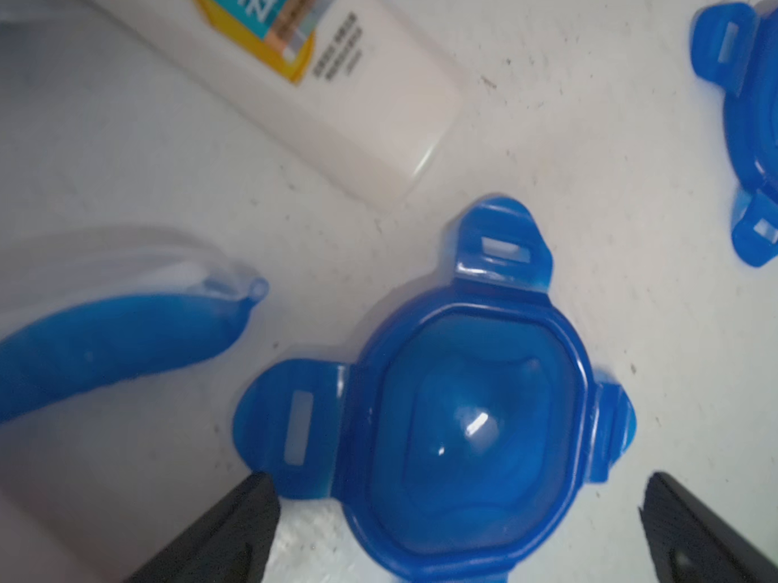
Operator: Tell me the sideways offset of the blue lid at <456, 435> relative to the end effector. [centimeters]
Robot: right 0.5 cm
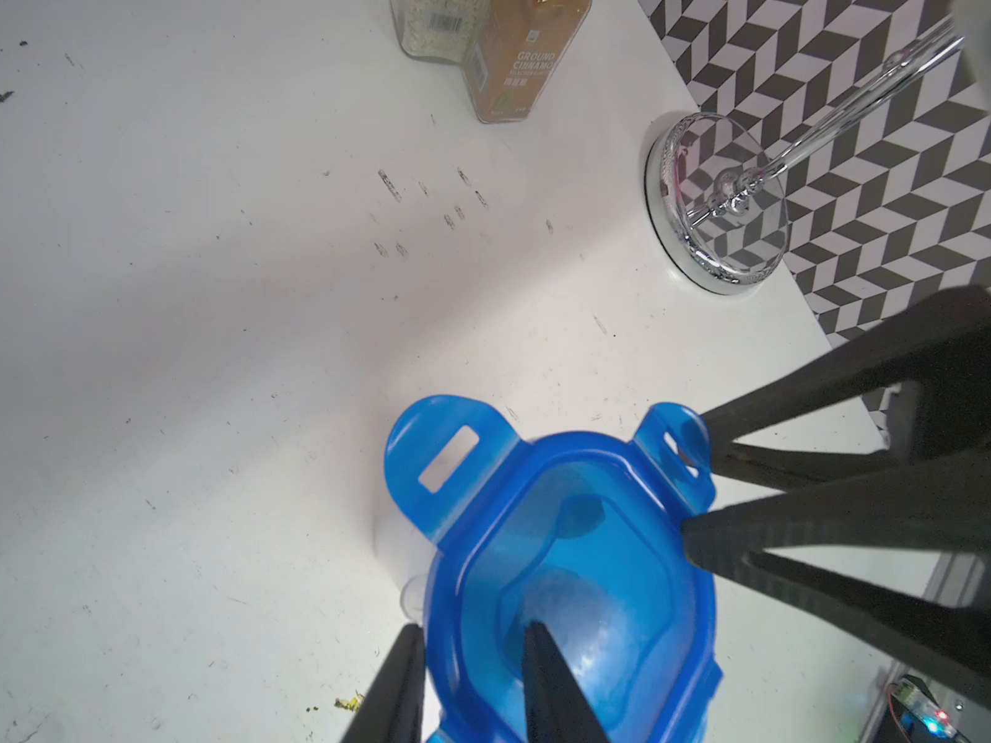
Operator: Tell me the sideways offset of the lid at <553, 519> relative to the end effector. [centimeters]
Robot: right 2.6 cm
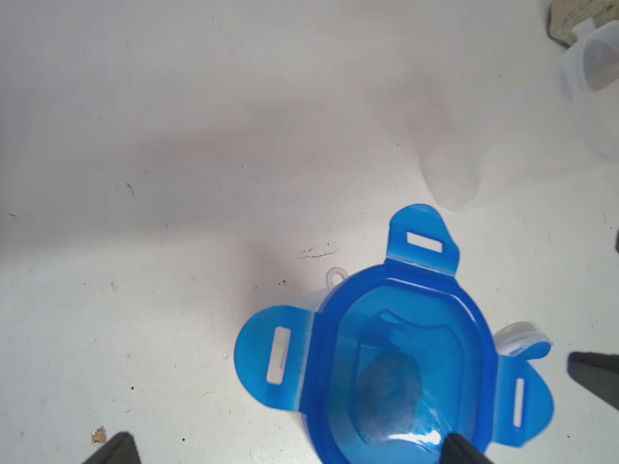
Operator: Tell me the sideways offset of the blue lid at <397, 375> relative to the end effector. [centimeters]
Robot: right 4.8 cm
